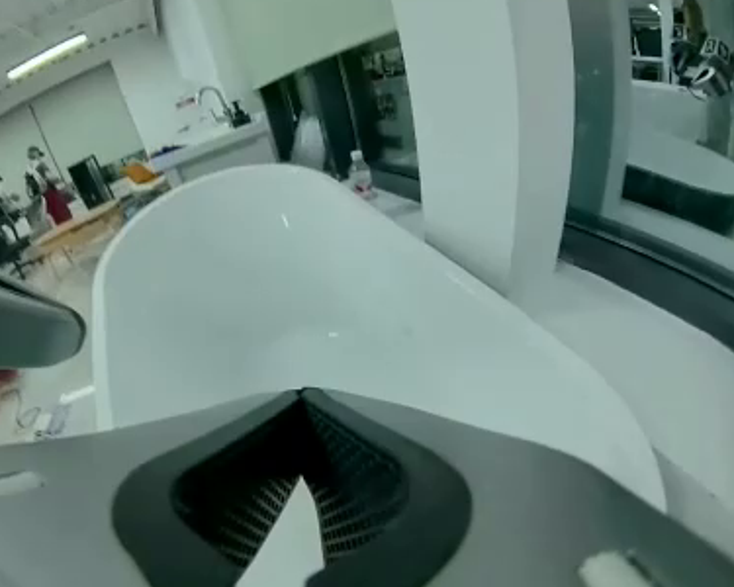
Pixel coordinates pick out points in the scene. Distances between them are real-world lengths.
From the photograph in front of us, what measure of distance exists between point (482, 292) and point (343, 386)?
1.576 ft

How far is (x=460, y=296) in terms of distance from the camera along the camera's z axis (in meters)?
0.46

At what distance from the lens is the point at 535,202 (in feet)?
1.34

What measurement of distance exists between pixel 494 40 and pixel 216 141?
41.19 inches

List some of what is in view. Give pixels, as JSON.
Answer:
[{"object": "tub", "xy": [269, 278]}]

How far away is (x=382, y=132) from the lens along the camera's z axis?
3.518 ft

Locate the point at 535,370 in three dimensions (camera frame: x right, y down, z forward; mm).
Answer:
(220, 103, 377)

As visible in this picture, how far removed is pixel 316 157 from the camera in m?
1.35

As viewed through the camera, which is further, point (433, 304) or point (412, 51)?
point (433, 304)

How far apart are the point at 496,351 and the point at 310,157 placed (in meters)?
1.31

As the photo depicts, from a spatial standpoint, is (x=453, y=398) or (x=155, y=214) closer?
(x=453, y=398)

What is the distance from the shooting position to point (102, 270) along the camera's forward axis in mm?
583

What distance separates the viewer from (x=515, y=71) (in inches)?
11.29

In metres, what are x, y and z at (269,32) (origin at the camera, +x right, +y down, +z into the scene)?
(-0.367, -1.092, 0.906)

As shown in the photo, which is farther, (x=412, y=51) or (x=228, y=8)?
(x=228, y=8)

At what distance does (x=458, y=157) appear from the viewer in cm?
43.4

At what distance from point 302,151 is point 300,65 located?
535 millimetres

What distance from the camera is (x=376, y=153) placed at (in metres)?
1.17
